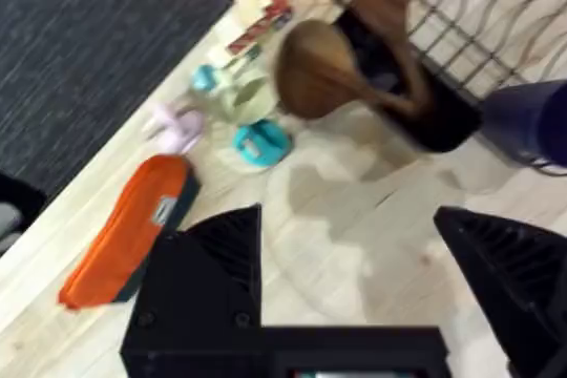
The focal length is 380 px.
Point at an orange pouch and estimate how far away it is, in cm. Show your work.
Pixel: (162, 188)
Endpoints: (87, 307), (182, 157)
Size in the image = sqrt((182 - 87)^2 + (307 - 157)^2) = 178 px
Actual size ≈ 23.2 cm
Distance = focal length * actual size / size in the image = 380 * 23.2 / 178 = 49.5 cm
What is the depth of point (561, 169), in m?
0.416
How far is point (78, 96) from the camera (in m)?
1.668
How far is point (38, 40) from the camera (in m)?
1.713
